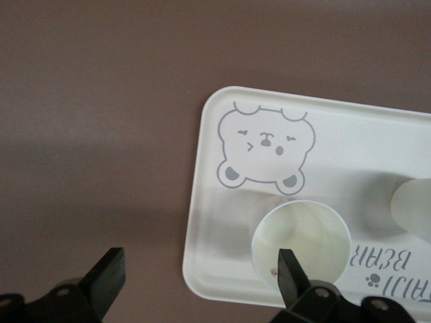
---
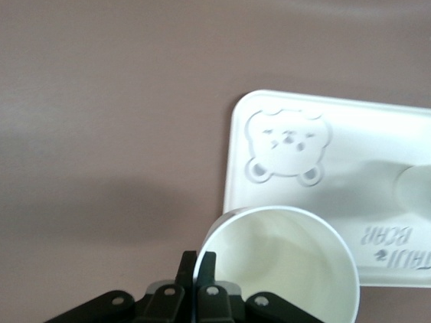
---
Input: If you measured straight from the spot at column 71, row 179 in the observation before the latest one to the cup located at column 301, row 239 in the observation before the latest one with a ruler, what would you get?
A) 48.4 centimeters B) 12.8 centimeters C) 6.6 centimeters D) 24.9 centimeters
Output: D) 24.9 centimeters
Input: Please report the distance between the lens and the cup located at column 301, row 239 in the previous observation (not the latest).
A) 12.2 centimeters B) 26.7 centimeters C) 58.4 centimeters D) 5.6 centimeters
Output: B) 26.7 centimeters
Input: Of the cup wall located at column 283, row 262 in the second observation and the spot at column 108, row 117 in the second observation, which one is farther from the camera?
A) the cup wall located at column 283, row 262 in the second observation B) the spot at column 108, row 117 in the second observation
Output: B) the spot at column 108, row 117 in the second observation
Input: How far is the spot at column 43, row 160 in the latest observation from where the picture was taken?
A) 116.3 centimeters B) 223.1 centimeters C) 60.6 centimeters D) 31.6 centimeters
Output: D) 31.6 centimeters
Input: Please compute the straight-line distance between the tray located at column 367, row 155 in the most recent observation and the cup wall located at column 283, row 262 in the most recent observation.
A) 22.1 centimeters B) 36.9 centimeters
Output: A) 22.1 centimeters
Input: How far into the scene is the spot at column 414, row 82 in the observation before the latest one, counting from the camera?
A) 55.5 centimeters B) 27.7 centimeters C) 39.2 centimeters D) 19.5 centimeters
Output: B) 27.7 centimeters
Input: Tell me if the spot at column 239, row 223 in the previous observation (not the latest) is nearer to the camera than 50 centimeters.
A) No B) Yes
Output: B) Yes
